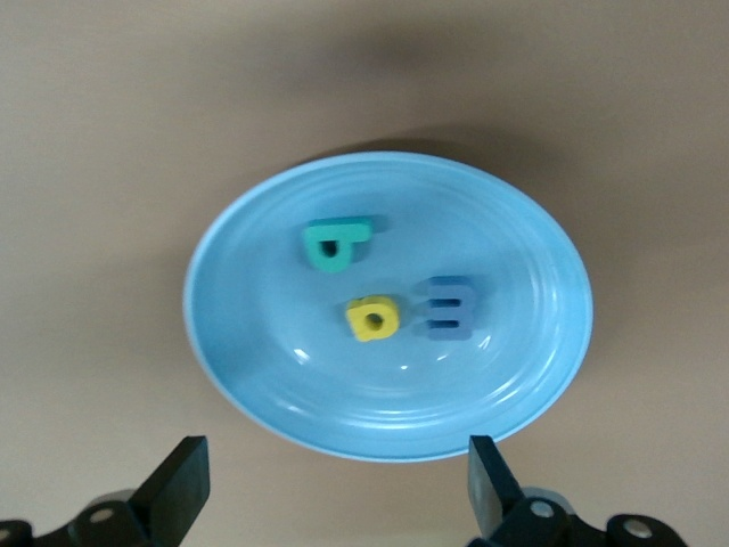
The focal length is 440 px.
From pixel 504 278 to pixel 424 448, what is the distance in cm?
12.1

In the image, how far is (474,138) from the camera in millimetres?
185

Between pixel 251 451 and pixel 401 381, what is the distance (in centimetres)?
13.6

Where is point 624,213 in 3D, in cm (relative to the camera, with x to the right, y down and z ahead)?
(11.7, -3.0, 20.0)

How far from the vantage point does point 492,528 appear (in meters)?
0.118

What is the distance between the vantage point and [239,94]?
18.0 cm

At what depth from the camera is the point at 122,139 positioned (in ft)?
0.634

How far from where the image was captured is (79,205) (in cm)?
21.3

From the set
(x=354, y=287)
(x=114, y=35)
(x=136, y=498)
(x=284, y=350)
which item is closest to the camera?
(x=136, y=498)

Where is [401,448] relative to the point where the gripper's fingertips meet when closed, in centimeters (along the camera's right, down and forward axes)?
(3.1, 4.2, 10.7)

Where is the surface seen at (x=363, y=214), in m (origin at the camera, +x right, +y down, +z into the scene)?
(-0.002, -0.029, 0.202)

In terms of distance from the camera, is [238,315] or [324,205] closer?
[324,205]

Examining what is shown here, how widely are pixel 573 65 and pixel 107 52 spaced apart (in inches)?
7.18

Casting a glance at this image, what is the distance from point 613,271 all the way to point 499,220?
0.072m

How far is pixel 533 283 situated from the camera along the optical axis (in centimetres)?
21.2

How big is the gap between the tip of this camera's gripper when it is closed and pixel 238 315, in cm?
9.8

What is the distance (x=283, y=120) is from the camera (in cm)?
18.5

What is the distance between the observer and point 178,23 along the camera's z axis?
167mm

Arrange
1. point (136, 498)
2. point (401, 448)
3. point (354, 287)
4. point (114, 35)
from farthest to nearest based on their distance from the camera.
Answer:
1. point (401, 448)
2. point (354, 287)
3. point (114, 35)
4. point (136, 498)

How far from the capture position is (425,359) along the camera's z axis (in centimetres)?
24.8

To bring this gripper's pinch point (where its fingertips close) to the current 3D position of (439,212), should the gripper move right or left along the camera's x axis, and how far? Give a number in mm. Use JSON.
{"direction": "right", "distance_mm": 42}

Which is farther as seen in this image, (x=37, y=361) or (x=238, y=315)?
(x=37, y=361)

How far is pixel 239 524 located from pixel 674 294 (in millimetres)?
369

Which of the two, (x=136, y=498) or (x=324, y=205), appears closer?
(x=136, y=498)

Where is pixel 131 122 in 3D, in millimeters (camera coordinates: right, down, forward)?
(-102, -67, 189)

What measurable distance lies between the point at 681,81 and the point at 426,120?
0.322ft

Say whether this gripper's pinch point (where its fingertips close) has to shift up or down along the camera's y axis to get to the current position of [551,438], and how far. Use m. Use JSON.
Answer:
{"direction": "down", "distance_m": 0.043}
